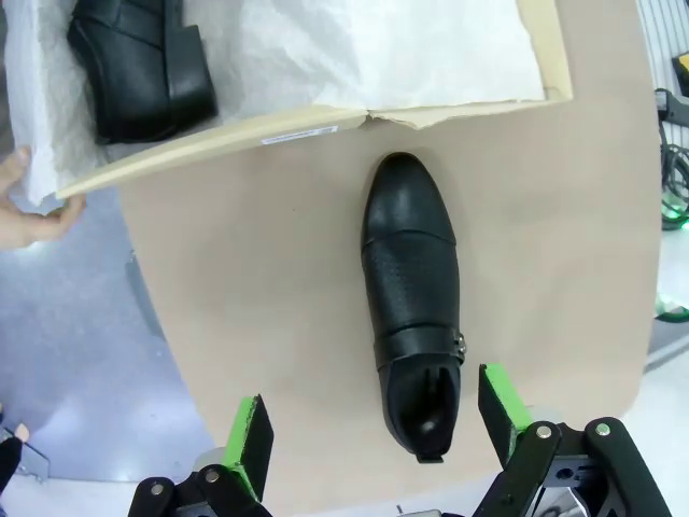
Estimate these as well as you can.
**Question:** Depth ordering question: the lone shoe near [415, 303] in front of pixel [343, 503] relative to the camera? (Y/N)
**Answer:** Y

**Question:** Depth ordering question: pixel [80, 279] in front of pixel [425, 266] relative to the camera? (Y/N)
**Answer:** N

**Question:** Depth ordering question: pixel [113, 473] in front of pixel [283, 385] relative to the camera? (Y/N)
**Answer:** N

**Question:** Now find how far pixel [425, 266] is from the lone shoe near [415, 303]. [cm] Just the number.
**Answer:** 3.2

